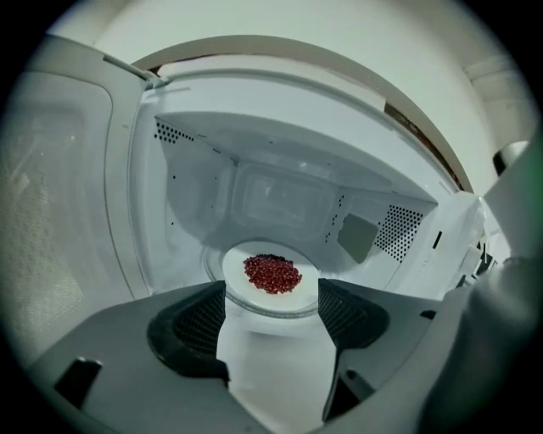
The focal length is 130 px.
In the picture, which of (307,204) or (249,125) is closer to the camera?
(249,125)

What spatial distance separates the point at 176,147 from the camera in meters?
0.09

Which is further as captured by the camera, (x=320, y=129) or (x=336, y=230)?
(x=336, y=230)

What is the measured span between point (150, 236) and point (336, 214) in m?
0.31

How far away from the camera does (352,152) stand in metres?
0.08

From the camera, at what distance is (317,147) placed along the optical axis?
91mm

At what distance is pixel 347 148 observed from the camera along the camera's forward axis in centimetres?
7.5

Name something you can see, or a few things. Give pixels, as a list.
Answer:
- white plate [271, 276]

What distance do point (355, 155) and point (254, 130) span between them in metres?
0.08

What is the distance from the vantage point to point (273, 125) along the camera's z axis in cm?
7.4

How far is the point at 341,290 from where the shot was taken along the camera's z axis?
63mm

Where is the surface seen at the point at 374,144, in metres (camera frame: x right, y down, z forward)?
(0.071, -0.048, 0.065)

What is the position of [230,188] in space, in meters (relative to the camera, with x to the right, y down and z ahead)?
(-0.081, -0.057, 0.256)

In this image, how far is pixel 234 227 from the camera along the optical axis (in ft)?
0.89

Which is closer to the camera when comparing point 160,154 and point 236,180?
point 160,154

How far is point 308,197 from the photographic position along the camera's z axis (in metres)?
0.27

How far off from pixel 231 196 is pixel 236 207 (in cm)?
2.8

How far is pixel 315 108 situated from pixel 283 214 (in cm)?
23.3
